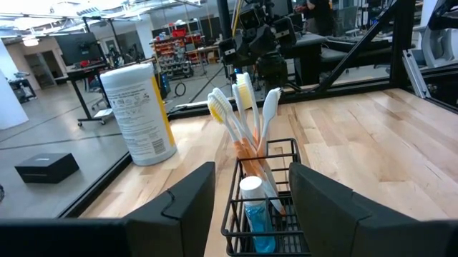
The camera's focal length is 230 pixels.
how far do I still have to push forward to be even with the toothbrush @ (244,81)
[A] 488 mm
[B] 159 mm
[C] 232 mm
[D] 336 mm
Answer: [B]
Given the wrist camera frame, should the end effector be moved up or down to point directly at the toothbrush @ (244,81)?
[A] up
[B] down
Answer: [A]
